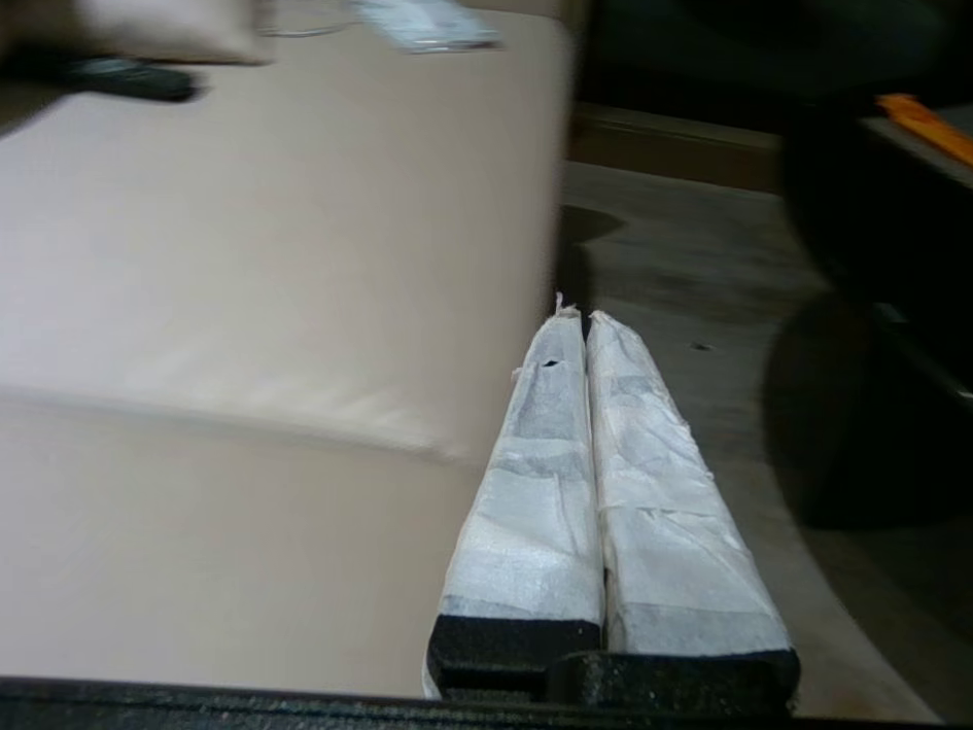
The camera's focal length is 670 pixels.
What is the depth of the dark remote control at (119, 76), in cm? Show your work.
Actual size ≈ 19.4 cm
Edge pixels: (5, 62), (197, 86)
Apparent size = √((197 - 5)² + (86 - 62)²) = 193 px
Depth = focal length × actual size / apparent size = 670 × 19.4 / 193 = 67.3 cm
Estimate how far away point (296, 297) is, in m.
0.47
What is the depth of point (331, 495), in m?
0.36
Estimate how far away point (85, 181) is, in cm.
54.5
